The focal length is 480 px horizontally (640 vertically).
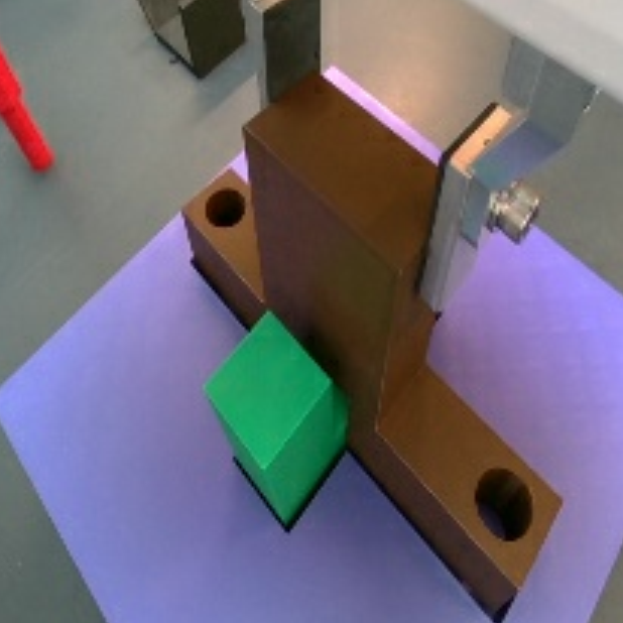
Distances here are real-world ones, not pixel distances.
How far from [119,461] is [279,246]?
0.339 ft

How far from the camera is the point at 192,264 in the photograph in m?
0.243

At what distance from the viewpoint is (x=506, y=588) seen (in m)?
0.165

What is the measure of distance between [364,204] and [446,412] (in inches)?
3.35

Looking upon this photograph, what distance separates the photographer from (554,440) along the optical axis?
197mm

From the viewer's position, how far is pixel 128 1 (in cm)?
42.4

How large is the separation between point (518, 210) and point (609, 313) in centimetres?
14.3

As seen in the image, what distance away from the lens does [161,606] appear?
0.183 metres

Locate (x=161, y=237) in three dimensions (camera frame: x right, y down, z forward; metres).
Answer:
(-0.078, -0.029, 0.250)

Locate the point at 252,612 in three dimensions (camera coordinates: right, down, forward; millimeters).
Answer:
(-22, 84, 180)

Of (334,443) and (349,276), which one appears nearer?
(349,276)

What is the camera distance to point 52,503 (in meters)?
0.200

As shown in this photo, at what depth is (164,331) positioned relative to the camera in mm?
228

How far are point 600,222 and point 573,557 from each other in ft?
0.622

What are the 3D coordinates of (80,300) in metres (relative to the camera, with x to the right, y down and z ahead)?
(-0.146, -0.005, 0.303)

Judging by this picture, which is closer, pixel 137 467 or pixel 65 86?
pixel 137 467

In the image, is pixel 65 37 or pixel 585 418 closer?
pixel 585 418

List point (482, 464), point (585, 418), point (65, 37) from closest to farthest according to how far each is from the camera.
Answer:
1. point (482, 464)
2. point (585, 418)
3. point (65, 37)

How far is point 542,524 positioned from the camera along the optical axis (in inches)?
6.60

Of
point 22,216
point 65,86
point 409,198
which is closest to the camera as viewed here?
point 409,198

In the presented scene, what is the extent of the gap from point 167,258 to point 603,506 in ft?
0.702

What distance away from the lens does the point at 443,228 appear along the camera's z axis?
119mm

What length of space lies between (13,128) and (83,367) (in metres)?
0.178
